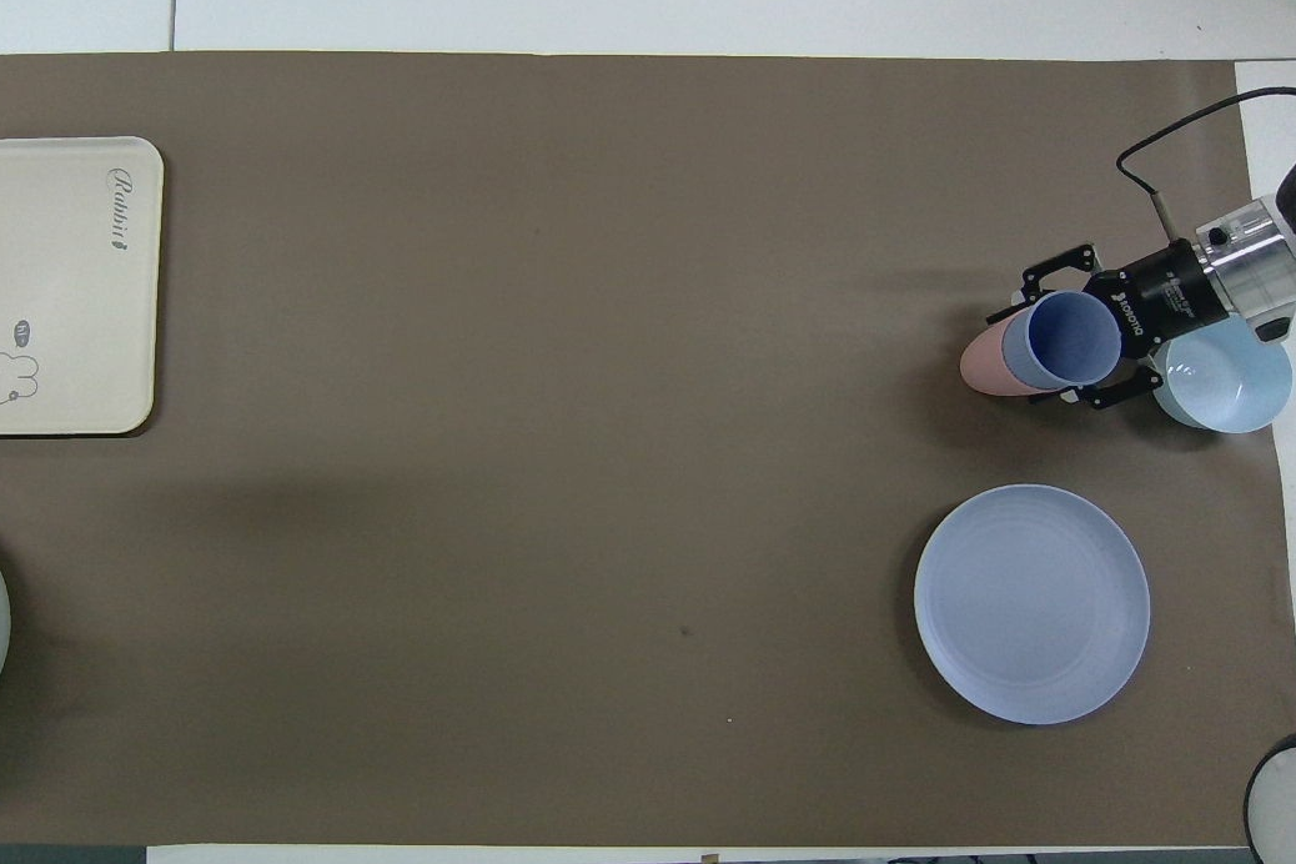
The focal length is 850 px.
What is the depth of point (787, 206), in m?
0.884
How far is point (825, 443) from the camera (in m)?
0.853
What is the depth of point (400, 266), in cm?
87.9
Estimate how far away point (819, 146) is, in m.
0.891
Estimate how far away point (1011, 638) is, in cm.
82.3
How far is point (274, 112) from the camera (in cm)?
89.2
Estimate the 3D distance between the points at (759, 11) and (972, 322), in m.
0.396
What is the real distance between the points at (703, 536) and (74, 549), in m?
0.619
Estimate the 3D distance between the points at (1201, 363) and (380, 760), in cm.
90.0
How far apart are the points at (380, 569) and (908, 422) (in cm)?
54.4
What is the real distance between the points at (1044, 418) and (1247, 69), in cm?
44.5
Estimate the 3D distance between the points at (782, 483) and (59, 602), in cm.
72.1
